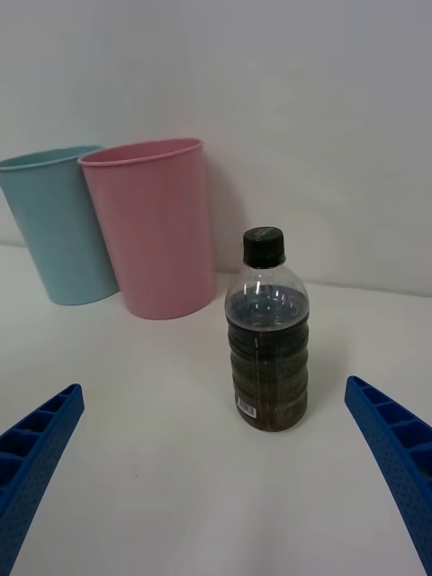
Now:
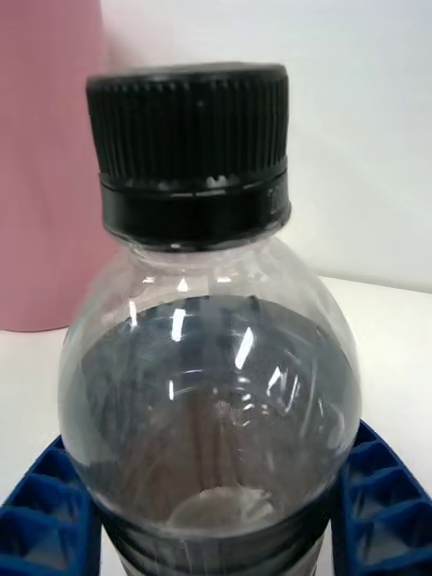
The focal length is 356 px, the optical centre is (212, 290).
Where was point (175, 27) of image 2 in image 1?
[239, 150]
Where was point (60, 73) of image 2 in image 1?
[187, 188]
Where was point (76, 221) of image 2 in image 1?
[189, 257]
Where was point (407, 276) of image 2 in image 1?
[390, 284]
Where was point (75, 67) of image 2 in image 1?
[192, 184]
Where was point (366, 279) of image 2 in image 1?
[364, 287]
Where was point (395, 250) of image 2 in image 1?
[380, 267]
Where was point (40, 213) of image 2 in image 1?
[173, 254]
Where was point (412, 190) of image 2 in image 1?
[384, 230]
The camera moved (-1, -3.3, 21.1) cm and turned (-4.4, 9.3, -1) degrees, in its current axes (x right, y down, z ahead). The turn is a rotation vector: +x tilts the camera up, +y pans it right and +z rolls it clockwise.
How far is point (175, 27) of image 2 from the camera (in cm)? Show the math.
In image 1: (239, 150)
Lens distortion: too large to triangulate
Estimated depth ≈ 26.8 cm
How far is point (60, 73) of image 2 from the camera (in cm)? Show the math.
In image 1: (187, 188)
Lens distortion: too large to triangulate
Estimated depth ≈ 20.4 cm
